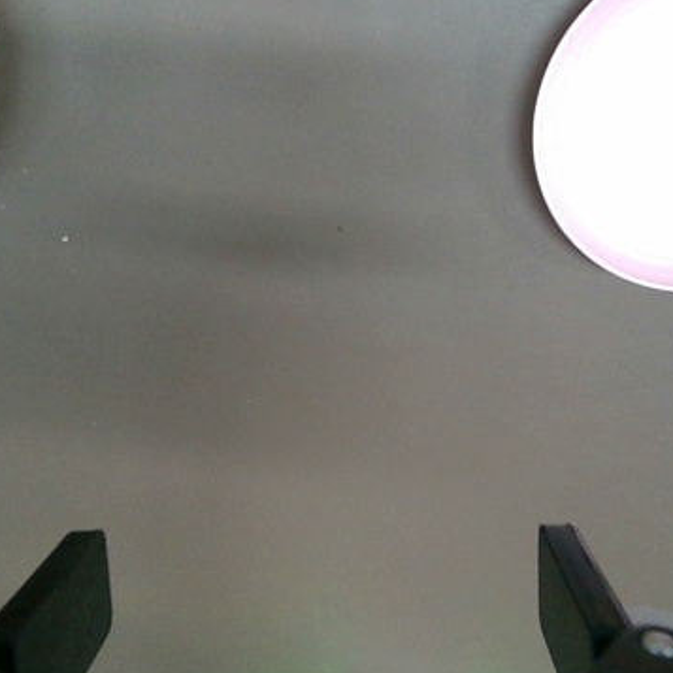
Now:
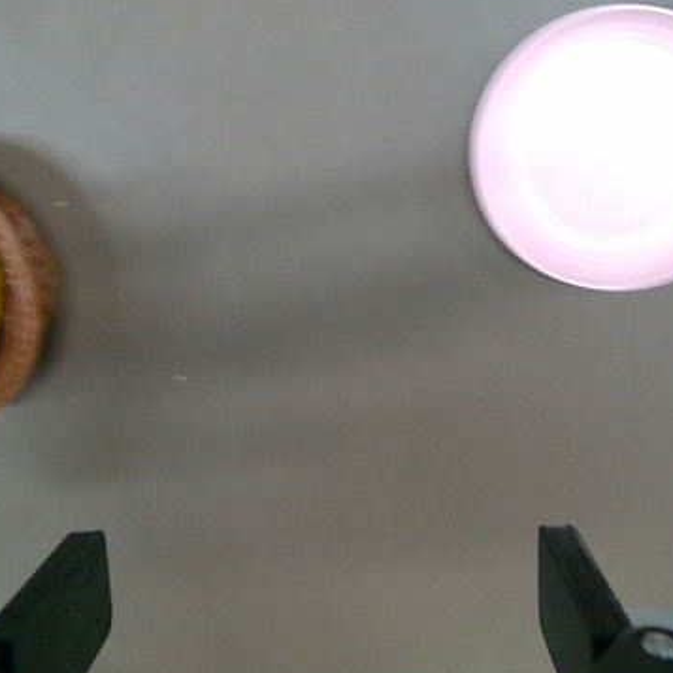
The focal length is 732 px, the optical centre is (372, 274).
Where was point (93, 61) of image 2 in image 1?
out of view
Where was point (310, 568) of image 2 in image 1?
[169, 497]
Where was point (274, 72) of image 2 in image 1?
out of view
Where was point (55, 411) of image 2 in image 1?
out of view
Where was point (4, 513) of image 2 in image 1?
out of view
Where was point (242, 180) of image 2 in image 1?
[224, 4]
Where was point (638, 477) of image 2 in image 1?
[579, 486]
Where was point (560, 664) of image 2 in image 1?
on the gripper
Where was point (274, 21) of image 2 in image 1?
out of view
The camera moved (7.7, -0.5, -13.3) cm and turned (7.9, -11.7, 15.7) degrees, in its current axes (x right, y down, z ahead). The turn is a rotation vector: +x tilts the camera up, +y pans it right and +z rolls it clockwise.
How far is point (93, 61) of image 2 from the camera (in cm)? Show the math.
Same point in image 1: out of view, so can't triangulate
Estimated depth ~ 59.6 cm
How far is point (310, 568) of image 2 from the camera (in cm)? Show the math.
Same point in image 1: (169, 497)
Lens distortion: small
Without the rotation = (169, 497) rotated by (-7.9, 11.7, -15.7) degrees = (398, 633)
Disparity in x = 398 - 310 = 88 px
Pixels from centre = 398 - 372 = 26 px
Depth = (focal length * move right - pixels from centre * move ahead) / disparity = (732 * 7.7 - 26 * (-13.3)) / 88 = (5636.4 - (-345.8)) / 88 = 5982.2 / 88 = 68.0 cm
